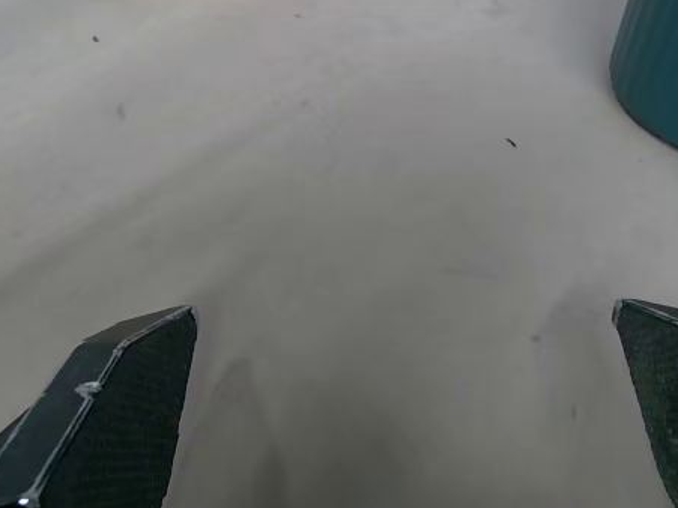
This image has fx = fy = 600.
the spot at pixel (x=357, y=292) to the spot at pixel (x=139, y=417) depth separation ... 48 mm
farther one between the spot at pixel (x=202, y=140) and the spot at pixel (x=151, y=350) ... The spot at pixel (x=202, y=140)
the spot at pixel (x=456, y=496) z-depth ... 96 mm
distance from the spot at pixel (x=151, y=350) to the spot at pixel (x=202, y=140) ... 88 mm
the spot at pixel (x=513, y=176) observed depth ... 147 mm
camera depth of the spot at pixel (x=381, y=99) ... 169 mm
true distance the spot at pixel (x=513, y=176) to the spot at pixel (x=139, y=417) ... 107 mm
